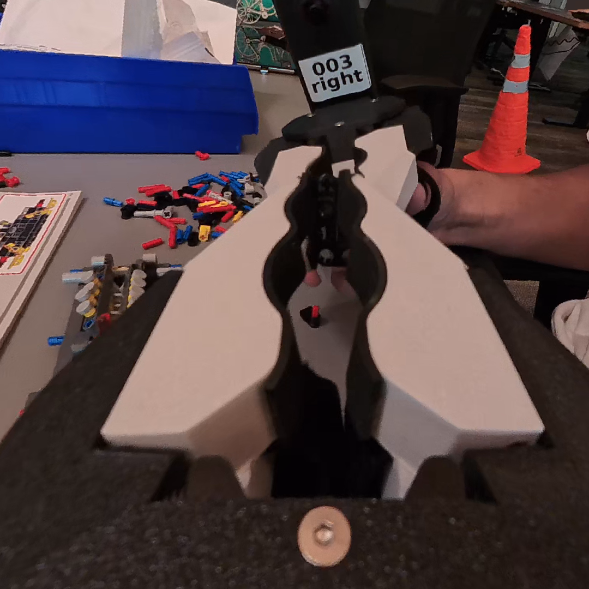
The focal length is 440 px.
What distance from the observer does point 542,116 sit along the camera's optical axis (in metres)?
3.02

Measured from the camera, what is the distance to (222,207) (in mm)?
391

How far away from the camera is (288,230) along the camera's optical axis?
10.8cm

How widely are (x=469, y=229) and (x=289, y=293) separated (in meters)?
0.27

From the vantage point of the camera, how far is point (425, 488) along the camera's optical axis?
2.38 inches

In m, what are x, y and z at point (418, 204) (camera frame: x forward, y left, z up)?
(0.224, -0.067, 0.049)

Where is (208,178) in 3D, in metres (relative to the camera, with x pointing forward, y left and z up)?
(0.437, 0.084, 0.121)

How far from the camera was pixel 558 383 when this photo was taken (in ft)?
0.23

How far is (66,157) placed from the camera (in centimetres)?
44.9

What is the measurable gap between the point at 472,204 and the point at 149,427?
0.30 m

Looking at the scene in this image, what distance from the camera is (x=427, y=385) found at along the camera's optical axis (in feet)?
0.24

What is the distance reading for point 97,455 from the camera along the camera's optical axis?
6.8 cm

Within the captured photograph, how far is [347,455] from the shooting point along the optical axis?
0.739 feet

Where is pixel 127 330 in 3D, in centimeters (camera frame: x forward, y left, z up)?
(8.6, 3.0, -0.5)
